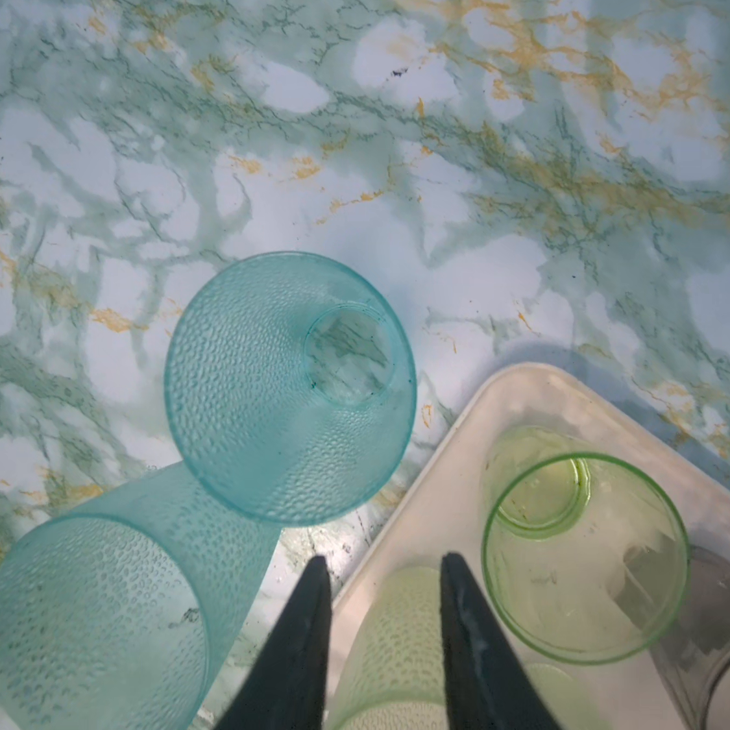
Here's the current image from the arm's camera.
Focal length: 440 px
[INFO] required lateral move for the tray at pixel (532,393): Right.
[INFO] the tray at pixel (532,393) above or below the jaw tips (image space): Above.
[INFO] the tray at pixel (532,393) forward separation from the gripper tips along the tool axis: 5.3 inches.
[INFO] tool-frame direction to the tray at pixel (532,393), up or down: Down.
